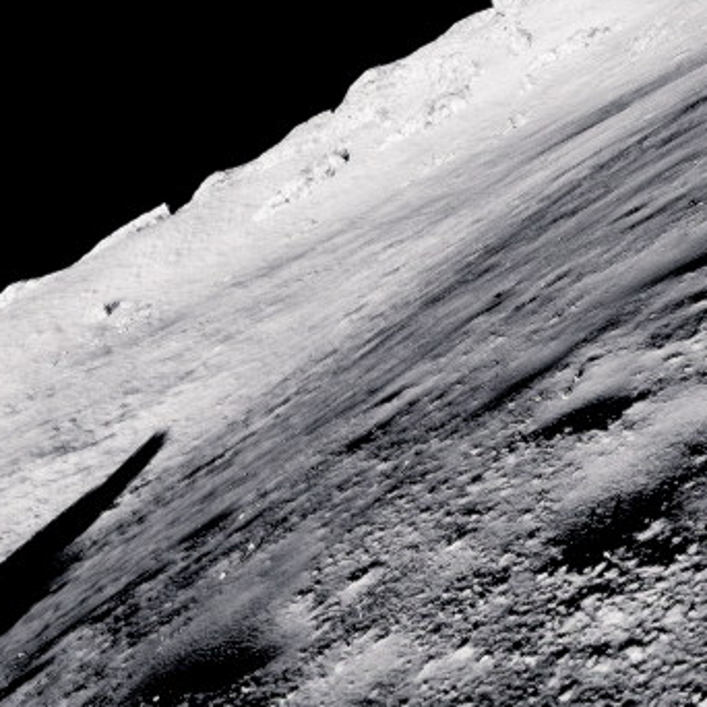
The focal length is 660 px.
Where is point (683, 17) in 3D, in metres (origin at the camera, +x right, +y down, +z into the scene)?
(28.57, -29.23, 50.39)

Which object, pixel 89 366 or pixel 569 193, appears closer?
pixel 569 193

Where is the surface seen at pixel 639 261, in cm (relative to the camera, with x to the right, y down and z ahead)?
(267, -85, 574)

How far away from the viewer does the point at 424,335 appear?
10925mm

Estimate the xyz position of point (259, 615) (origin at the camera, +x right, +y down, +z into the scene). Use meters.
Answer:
(-0.46, 1.40, 4.01)

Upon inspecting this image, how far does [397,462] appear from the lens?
5041mm

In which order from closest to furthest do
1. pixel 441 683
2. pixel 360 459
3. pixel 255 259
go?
pixel 441 683 < pixel 360 459 < pixel 255 259

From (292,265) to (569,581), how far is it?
52433mm

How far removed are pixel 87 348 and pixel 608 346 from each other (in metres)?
64.8

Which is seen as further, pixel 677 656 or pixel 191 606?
pixel 191 606

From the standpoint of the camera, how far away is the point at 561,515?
9.70 ft

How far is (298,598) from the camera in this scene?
388 cm

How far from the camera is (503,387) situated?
16.3ft

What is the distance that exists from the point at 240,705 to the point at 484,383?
299 cm

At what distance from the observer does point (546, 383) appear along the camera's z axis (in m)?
4.33

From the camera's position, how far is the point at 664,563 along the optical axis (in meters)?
2.31

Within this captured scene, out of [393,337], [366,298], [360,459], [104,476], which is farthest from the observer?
[104,476]

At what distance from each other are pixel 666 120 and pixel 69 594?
17.1m

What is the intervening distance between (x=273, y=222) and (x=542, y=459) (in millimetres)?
70708

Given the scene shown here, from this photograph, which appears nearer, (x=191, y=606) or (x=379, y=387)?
(x=191, y=606)

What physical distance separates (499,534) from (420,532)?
0.60 m

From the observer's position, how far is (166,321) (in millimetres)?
60759

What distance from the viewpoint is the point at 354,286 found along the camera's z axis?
112 ft
